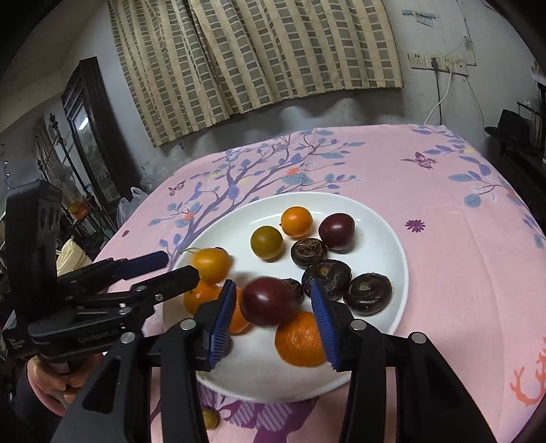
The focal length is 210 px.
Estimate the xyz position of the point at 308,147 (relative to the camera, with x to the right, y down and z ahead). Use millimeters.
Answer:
(80, -198, 461)

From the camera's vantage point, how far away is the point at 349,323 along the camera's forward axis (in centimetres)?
7.9

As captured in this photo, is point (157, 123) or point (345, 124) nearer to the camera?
point (345, 124)

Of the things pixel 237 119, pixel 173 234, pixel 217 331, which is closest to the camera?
pixel 217 331

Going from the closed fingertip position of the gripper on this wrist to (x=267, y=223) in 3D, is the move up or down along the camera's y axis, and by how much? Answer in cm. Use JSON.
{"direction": "up", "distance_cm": 4.9}

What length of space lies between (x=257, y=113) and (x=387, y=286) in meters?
1.029

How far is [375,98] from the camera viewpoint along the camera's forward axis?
2.400 feet

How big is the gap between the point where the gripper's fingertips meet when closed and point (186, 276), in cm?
6.6

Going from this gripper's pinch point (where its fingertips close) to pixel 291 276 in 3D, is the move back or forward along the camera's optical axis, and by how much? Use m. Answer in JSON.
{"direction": "forward", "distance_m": 0.091}

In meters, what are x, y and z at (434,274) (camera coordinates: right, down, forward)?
(0.159, 0.042, 0.161)

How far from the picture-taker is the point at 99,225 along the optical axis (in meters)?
1.736

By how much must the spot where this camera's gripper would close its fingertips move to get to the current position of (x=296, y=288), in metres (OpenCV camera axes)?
(0.019, 0.014, 0.053)

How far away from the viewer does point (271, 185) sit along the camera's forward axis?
1.276 feet

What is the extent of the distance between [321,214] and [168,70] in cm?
121.7

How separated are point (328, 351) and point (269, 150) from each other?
0.522m

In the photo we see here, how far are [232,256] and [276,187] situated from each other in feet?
0.555

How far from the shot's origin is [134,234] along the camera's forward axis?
42.7 cm

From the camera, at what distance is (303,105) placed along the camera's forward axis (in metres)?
0.856

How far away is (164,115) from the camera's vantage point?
36.37 inches

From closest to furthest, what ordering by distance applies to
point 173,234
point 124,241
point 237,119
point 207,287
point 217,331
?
point 217,331, point 207,287, point 173,234, point 124,241, point 237,119

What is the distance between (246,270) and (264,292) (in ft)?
0.354

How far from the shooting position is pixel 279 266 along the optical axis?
236 mm

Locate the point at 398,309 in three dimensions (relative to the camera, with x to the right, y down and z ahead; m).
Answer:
(0.092, 0.058, 0.129)

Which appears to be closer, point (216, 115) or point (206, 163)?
point (206, 163)

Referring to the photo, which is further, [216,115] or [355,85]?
[216,115]

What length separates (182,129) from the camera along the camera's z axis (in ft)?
3.312

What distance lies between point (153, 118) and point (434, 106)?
1.548m
